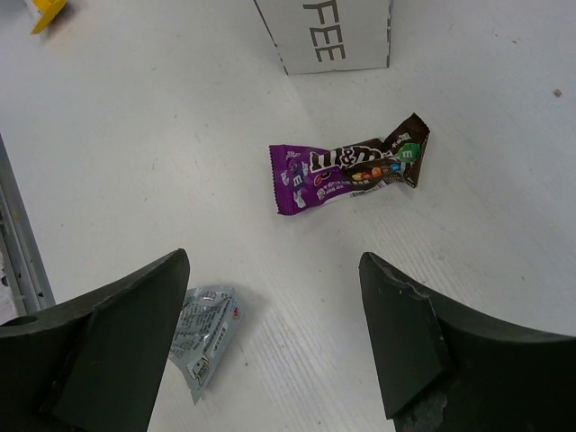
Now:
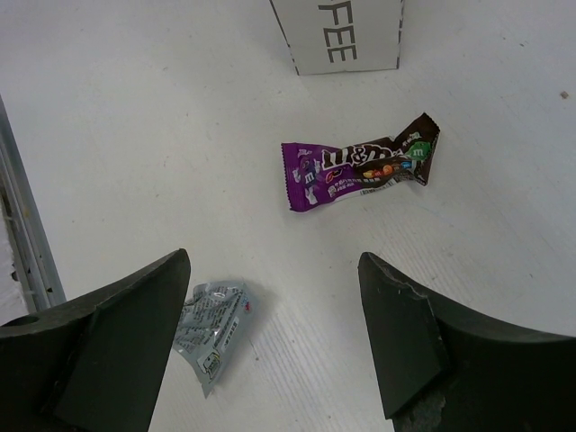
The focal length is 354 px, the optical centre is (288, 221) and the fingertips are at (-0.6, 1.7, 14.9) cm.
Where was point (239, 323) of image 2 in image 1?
[228, 329]
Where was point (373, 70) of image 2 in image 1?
[363, 69]
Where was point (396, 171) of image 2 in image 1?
[385, 174]
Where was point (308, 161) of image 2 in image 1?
[296, 164]
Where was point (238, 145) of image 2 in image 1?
[226, 147]
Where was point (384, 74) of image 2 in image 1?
[375, 73]
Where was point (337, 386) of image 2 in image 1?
[327, 391]
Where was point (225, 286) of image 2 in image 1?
[214, 291]
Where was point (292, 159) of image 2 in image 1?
[281, 162]
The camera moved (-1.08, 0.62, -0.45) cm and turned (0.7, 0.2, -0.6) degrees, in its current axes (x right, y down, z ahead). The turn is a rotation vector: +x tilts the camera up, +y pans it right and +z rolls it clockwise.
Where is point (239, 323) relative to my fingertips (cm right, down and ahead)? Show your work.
Same point in image 1: (228, 329)
Lens distortion: small
Corrected for the turn = (228, 329) rotated by (-0.7, -0.2, 0.6) degrees = (225, 333)
Disparity in x = 225 - 239 = -14 px
Pixels from centre = 225 - 288 = -63 px
Depth = (focal length × move right - pixels from centre × move ahead) / disparity = (354 × (-1.08) - (-63) × (-0.45)) / (-14) = (-382.32 - 28.35) / (-14) = -410.67 / (-14) = 29.3 cm
Right of the camera = (x - centre x) × depth / focal length = (239 - 288) × 29.3 / 354 = -4.1 cm
Down from the camera = (y - centre y) × depth / focal length = (323 - 221) × 29.3 / 354 = 8.4 cm
From the fingertips = (right, down, depth) - fingertips = (-4.1, 8.4, 29.3) - (-0.6, 1.7, 14.9) = (-3.5, 6.7, 14.4) cm
Between the fingers? no
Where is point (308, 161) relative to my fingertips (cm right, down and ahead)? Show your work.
Same point in image 1: (296, 164)
Lens distortion: small
Corrected for the turn = (296, 164) rotated by (-0.7, -0.2, 0.6) degrees = (295, 169)
Disparity in x = 295 - 308 = -13 px
Pixels from centre = 295 - 288 = 7 px
Depth = (focal length × move right - pixels from centre × move ahead) / disparity = (354 × (-1.08) - 7 × (-0.45)) / (-13) = (-382.32 - (-3.15)) / (-13) = -379.17 / (-13) = 29.2 cm
Right of the camera = (x - centre x) × depth / focal length = (308 - 288) × 29.2 / 354 = 1.6 cm
Down from the camera = (y - centre y) × depth / focal length = (161 - 221) × 29.2 / 354 = -4.9 cm
From the fingertips = (right, down, depth) - fingertips = (1.6, -4.9, 29.2) - (-0.6, 1.7, 14.9) = (2.2, -6.6, 14.3) cm
Between the fingers? no
